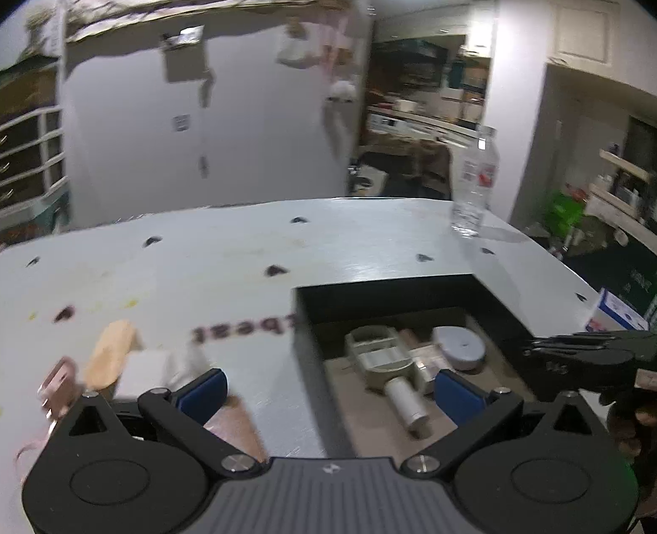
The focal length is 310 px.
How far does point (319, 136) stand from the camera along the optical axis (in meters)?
1.146

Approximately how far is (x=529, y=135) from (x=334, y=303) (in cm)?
178.4

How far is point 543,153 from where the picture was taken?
1464mm

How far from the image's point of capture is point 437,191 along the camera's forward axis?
51.36 inches

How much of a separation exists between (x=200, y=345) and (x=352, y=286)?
15.7 cm

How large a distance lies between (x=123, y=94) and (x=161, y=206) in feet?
1.511

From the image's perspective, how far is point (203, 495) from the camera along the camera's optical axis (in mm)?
44

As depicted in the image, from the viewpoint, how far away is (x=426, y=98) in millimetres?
2818

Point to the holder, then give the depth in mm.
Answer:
(380, 358), 267 mm

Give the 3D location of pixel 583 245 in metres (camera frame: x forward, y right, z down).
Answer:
(1.277, 1.367, -0.156)

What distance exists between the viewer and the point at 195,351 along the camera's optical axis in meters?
0.273

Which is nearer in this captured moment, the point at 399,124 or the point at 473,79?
the point at 473,79

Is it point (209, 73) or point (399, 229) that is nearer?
point (399, 229)

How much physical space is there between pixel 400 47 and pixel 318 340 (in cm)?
313.4

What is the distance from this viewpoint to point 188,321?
307 mm

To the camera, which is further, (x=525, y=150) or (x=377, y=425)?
(x=525, y=150)

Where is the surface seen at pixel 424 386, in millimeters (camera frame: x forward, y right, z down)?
(246, 82, 101)

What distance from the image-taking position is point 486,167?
0.520 metres
